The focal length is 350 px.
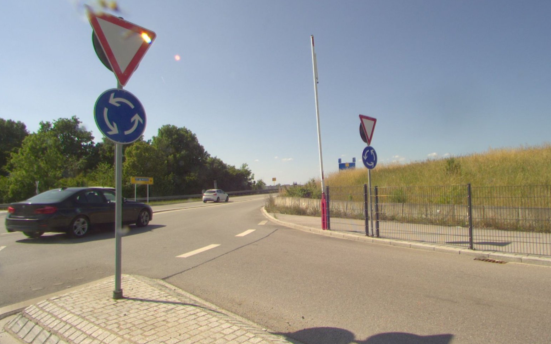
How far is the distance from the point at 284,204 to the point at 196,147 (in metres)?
49.1

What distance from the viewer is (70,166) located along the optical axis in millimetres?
50701

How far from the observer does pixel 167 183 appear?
52016mm

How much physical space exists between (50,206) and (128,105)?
7.11 m

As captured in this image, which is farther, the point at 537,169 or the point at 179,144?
the point at 179,144

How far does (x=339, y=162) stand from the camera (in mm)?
71629

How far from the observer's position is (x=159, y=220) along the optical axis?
15485 mm

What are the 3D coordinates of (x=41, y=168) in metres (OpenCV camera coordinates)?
(-26.61, -0.34, 41.57)

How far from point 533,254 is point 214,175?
198 ft

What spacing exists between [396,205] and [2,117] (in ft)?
223

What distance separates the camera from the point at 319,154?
34.9ft

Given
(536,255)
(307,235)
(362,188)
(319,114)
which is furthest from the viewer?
(362,188)

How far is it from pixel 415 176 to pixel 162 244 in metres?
15.3

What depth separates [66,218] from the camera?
10.0m

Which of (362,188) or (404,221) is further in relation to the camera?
(362,188)

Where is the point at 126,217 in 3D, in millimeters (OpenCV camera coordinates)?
(-5020, 1492, 12129)

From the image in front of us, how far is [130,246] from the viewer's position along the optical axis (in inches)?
338

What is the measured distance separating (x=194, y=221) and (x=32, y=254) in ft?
22.9

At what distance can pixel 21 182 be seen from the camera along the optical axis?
42161 mm

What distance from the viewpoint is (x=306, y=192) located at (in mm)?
21423

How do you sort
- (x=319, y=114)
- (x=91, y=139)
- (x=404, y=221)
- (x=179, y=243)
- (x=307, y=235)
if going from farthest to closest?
1. (x=91, y=139)
2. (x=404, y=221)
3. (x=319, y=114)
4. (x=307, y=235)
5. (x=179, y=243)

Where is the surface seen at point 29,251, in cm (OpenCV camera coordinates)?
(-562, 175, 834)

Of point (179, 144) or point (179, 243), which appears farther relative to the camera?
point (179, 144)
